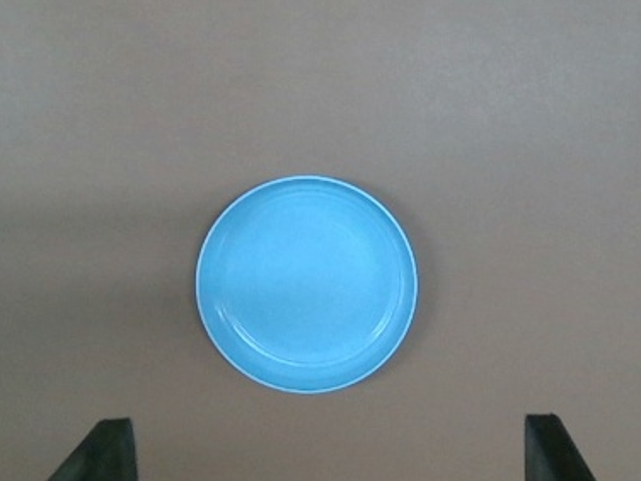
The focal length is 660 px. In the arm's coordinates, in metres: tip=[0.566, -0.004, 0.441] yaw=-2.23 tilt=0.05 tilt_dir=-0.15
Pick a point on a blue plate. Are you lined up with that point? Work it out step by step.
Blue plate: at (307, 283)
Where the gripper would land: (370, 216)
Gap right in the image ≈ -0.058 m
Gap up in the image ≈ -0.063 m
Image right, in the arm's axes = (cos(yaw), sin(yaw)) = (cos(-2.23), sin(-2.23)) = (-0.612, -0.790)
Image up, in the arm's axes = (-sin(yaw), cos(yaw)) = (0.790, -0.612)
Move = gap right × image right + gap up × image up = -0.058 × (-0.612, -0.790) + (-0.063) × (0.790, -0.612) = (-0.014, 0.084) m
Goal = tip + move = (0.566, -0.004) + (-0.014, 0.084) = (0.552, 0.080) m
Distance to move = √((-0.014)² + 0.084²) = 0.085 m
Lined up (within 0.02 m)? 0.085 ≥ 0.02, so no
